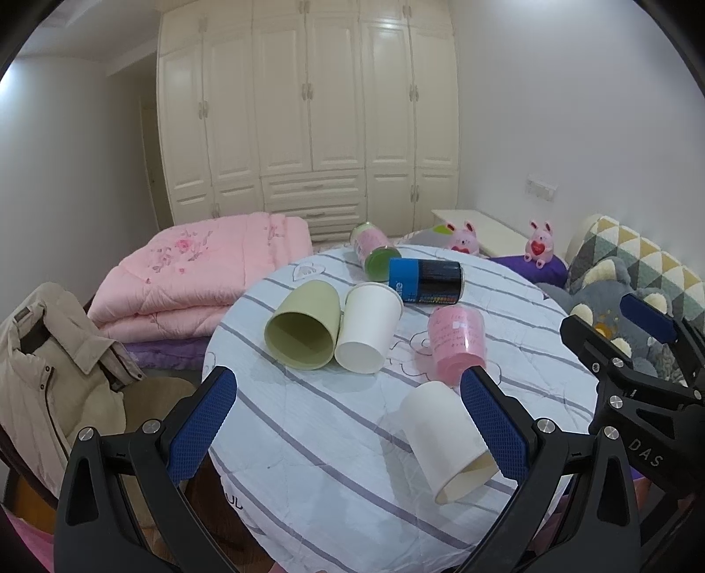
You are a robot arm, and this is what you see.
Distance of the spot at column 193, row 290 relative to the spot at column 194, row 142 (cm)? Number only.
151.6
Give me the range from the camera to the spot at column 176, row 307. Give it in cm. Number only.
78.4
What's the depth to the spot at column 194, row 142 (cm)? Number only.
158.8
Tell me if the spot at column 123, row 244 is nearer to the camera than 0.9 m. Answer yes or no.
No
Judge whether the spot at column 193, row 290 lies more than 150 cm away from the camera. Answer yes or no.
No
